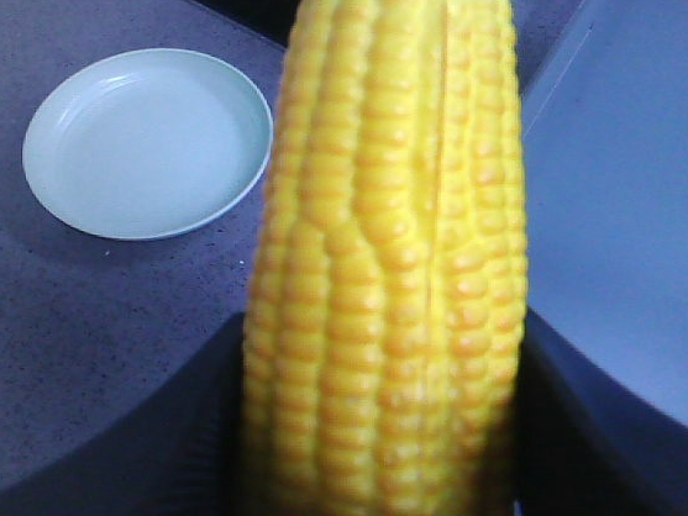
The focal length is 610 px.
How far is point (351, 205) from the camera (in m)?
0.087
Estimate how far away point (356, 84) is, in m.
0.088
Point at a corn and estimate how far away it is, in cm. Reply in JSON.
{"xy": [385, 306], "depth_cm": 8.4}
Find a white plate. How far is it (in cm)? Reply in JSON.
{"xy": [147, 145], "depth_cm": 53.4}
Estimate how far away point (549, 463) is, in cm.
8.7
